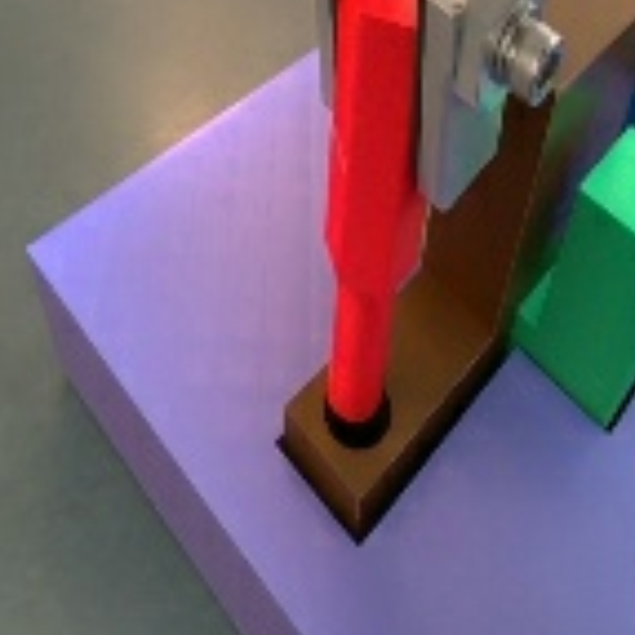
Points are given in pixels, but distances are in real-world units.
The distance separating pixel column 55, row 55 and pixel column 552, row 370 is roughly 28.9 centimeters.
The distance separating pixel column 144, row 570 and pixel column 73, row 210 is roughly 13.7 centimeters.
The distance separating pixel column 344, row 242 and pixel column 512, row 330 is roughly 9.1 centimeters.
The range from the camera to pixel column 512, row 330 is 22.1 centimeters.
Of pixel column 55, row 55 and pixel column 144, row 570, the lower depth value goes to pixel column 144, row 570.
